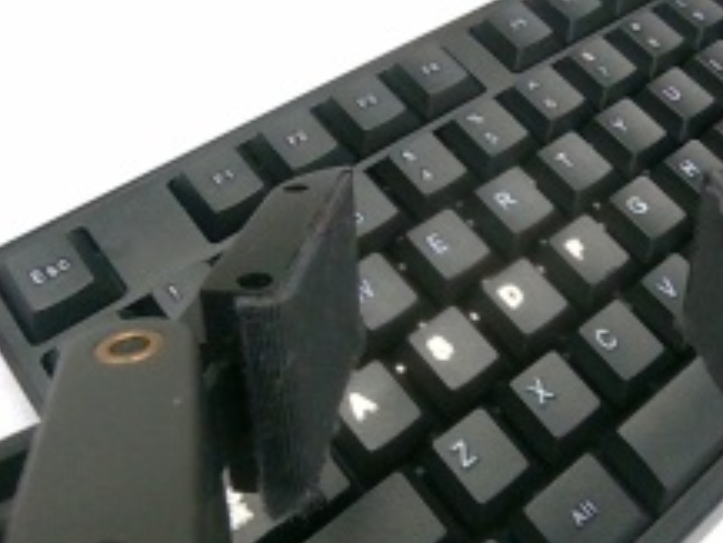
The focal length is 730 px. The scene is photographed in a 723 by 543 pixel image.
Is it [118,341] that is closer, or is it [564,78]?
[118,341]

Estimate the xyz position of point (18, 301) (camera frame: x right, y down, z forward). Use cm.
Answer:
(-6.3, 0.6, 14.7)

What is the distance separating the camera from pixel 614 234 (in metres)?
0.16

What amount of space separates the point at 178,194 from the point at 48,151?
0.153ft

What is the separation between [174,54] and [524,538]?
156 millimetres

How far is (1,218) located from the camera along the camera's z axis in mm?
180

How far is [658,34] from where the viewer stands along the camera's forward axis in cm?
18.1

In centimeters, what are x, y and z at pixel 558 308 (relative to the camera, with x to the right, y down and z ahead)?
(4.0, 0.7, 14.1)

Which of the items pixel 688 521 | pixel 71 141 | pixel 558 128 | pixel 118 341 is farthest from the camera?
pixel 71 141

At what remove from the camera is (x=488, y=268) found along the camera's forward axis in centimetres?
15.0

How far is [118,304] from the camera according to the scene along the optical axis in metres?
0.15

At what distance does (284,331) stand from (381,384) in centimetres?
5.8

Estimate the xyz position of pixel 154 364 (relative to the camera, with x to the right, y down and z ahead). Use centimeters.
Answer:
(-2.1, 1.0, 7.8)

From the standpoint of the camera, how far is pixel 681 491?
0.13 meters

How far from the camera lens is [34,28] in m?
0.21

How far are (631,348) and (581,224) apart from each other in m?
0.03

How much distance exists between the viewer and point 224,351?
8.3 cm

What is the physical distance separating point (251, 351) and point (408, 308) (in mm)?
65

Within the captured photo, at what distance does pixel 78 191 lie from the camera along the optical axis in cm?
18.3

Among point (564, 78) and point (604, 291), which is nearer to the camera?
point (604, 291)

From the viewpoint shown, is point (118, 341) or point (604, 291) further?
point (604, 291)

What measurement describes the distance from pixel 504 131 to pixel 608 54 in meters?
0.04

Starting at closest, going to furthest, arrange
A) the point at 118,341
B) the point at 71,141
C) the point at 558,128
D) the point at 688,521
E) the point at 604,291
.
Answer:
the point at 118,341
the point at 688,521
the point at 604,291
the point at 558,128
the point at 71,141
